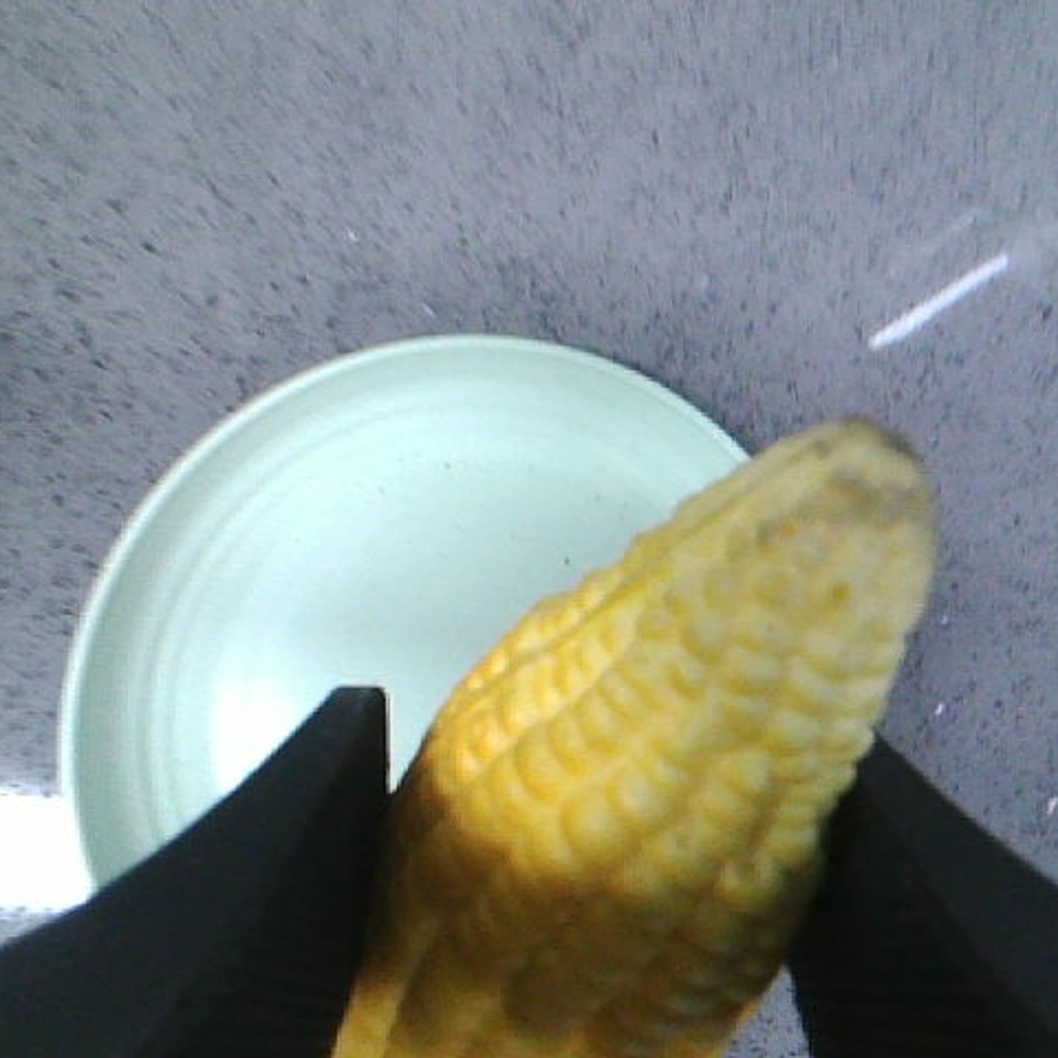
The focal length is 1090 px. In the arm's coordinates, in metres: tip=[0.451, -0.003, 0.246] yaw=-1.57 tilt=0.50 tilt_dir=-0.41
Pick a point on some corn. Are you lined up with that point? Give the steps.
Corn: pixel (616, 799)
Going straight down, the gripper lands at: (599, 770)
Offset right in the image ≈ -0.005 m
Offset up in the image ≈ 0.002 m
Image right, in the arm's axes = (cos(yaw), sin(yaw)) = (cos(-1.57), sin(-1.57)) = (0.001, -1.000)
Image up, in the arm's axes = (-sin(yaw), cos(yaw)) = (1.000, 0.001)
Move = offset right * image right + offset up * image up = -0.005 * (0.001, -1.000) + 0.002 * (1.000, 0.001) = (0.002, 0.005) m
Goal = tip + move = (0.451, -0.003) + (0.002, 0.005) = (0.453, 0.002) m
Distance to move = sqrt(0.002^2 + 0.005^2) = 0.005 m
Lined up (within 0.02 m)? 0.005 < 0.02, so yes
